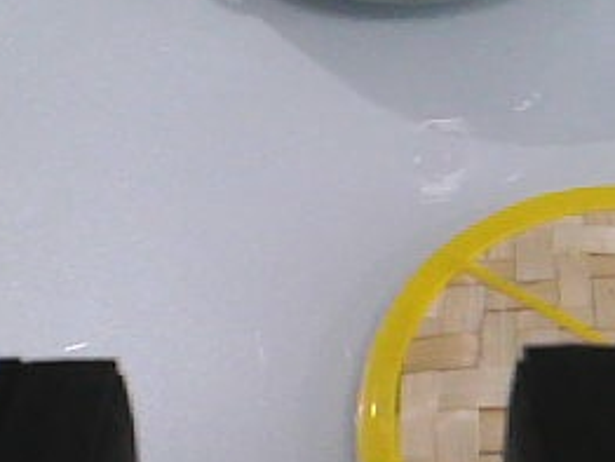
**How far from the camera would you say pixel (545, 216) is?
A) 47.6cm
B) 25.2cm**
A

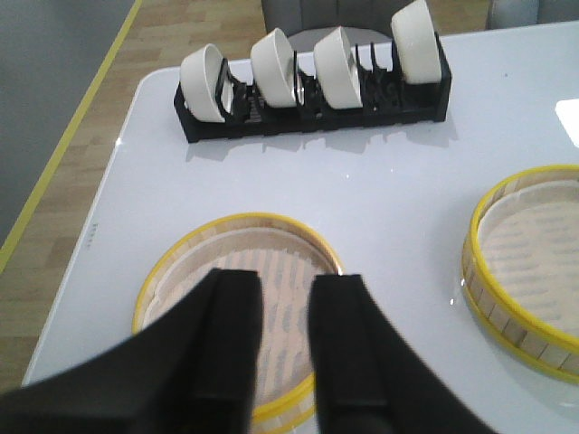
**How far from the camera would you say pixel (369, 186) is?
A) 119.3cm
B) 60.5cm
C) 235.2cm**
B

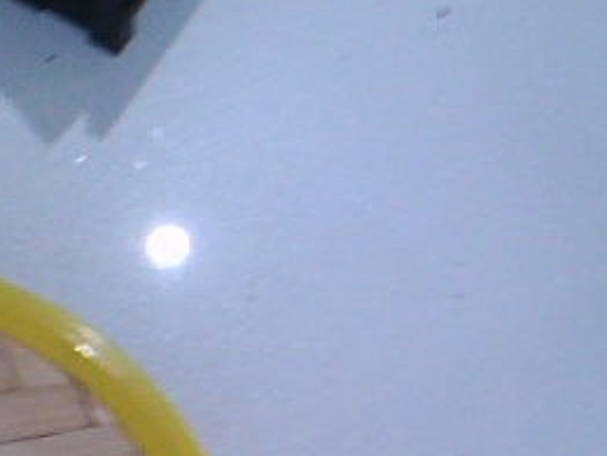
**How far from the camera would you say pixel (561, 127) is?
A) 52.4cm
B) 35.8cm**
A

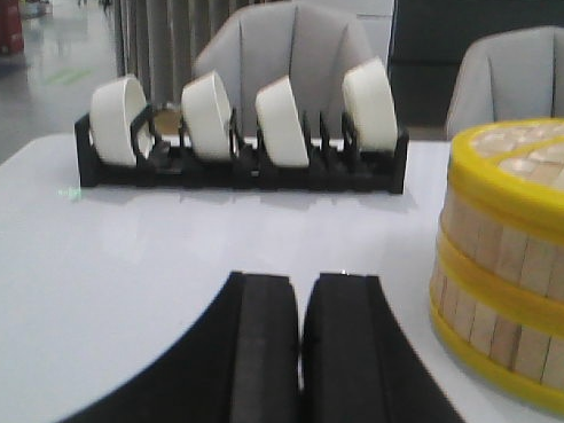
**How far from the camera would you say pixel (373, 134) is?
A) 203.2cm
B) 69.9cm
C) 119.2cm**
B

